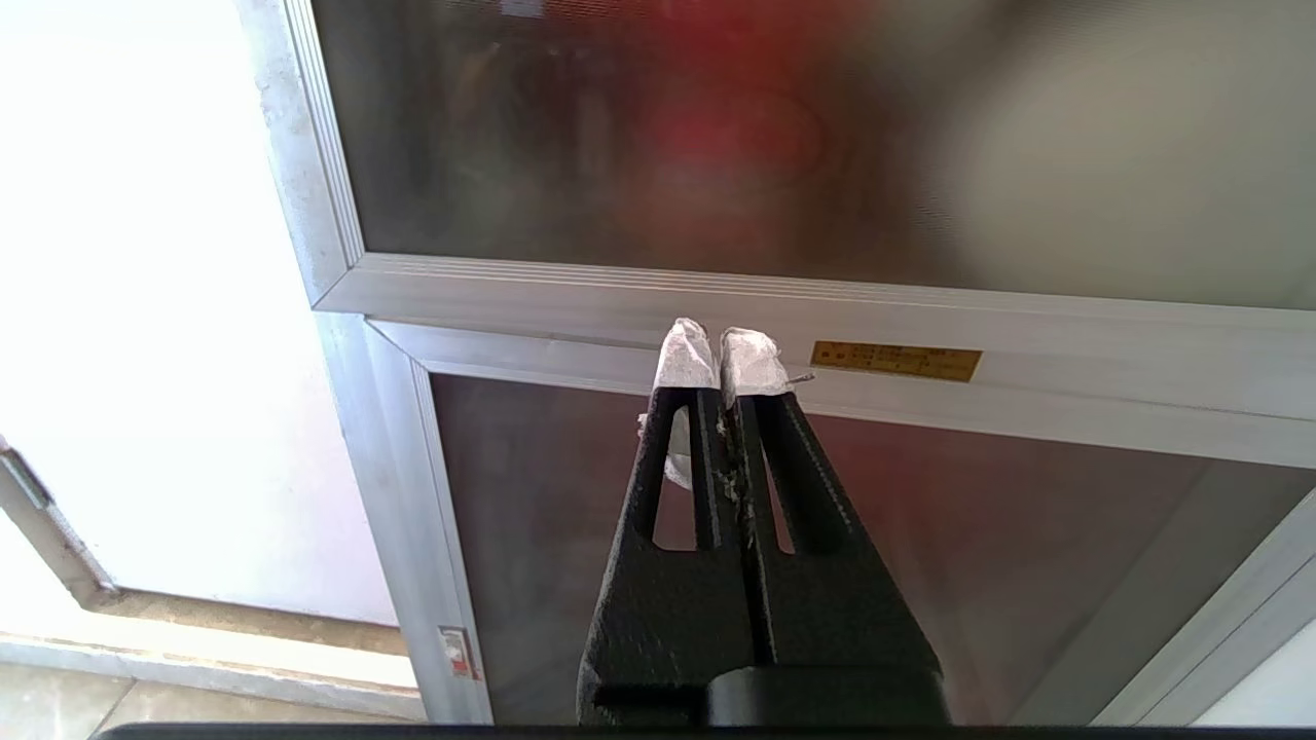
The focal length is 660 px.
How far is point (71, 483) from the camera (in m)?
0.890
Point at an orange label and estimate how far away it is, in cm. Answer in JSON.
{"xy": [893, 360], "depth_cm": 36.3}
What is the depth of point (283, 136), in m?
0.324
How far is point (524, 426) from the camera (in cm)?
42.3
